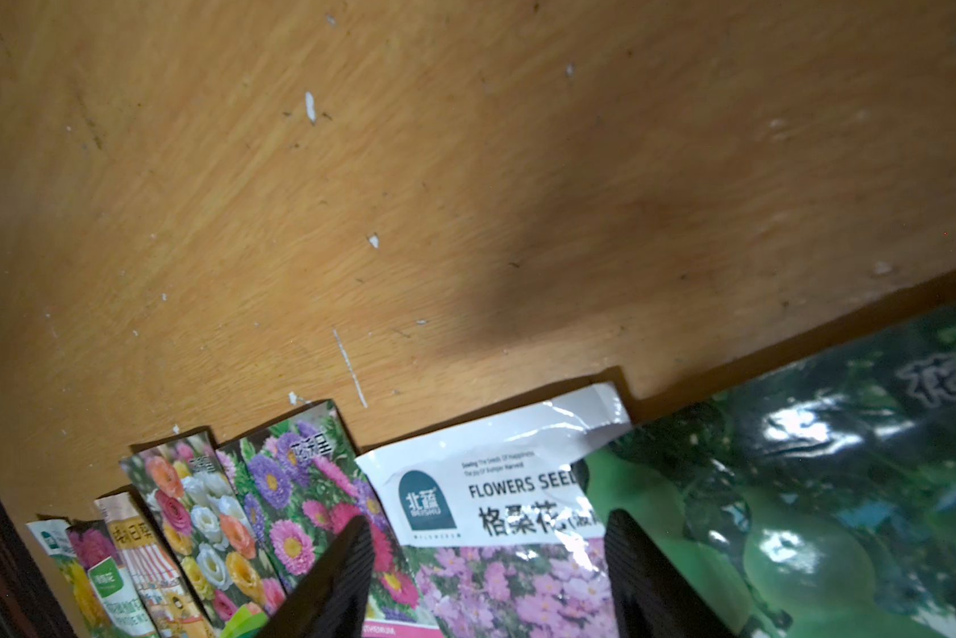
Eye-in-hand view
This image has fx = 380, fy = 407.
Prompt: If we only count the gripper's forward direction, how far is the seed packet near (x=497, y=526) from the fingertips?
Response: 27 mm

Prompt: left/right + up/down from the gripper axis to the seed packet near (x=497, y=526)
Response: right by 6 mm, down by 35 mm

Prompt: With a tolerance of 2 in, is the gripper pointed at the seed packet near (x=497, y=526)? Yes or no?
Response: yes

